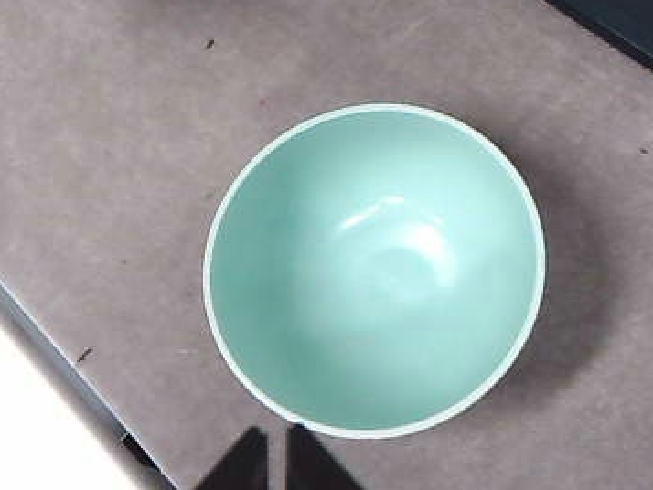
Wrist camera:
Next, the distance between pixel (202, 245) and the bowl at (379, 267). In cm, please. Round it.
Around 8 centimeters.
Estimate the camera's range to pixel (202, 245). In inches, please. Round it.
14 inches from the camera.
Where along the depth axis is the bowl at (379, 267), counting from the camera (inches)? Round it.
Its depth is about 13 inches.
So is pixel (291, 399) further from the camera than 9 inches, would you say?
yes
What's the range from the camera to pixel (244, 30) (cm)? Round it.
About 39 centimeters from the camera.
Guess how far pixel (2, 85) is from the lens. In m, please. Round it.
About 0.42 meters.
